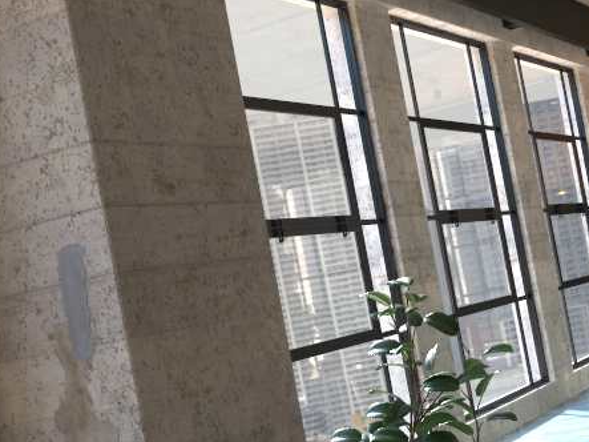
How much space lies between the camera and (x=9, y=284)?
12.2 ft

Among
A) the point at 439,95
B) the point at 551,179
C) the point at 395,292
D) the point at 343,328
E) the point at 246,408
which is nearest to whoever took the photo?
the point at 246,408

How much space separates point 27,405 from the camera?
12.2 feet

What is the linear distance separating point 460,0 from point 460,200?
129 centimetres

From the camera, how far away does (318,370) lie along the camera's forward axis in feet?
18.8

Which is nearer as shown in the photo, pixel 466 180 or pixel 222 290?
pixel 222 290

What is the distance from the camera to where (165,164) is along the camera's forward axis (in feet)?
12.6

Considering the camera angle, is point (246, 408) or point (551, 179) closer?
point (246, 408)

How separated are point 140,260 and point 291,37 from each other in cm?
278

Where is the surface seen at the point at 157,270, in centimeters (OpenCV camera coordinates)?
(-43, 16, 370)

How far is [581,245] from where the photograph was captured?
996 cm

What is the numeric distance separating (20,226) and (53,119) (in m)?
0.36

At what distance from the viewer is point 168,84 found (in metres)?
3.96

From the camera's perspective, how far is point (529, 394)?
799cm

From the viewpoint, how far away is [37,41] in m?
3.64

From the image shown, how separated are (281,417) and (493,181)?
15.0 ft

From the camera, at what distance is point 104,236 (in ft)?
11.6

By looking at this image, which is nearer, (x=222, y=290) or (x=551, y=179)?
(x=222, y=290)

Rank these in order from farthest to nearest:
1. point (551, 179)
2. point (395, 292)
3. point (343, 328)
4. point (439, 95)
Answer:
point (551, 179), point (439, 95), point (395, 292), point (343, 328)

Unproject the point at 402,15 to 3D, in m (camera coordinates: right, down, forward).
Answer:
(0.67, -1.27, 7.35)

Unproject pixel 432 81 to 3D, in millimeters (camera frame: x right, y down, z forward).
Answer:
(906, -907, 7743)

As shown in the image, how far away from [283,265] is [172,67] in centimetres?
184

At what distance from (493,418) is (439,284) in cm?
205
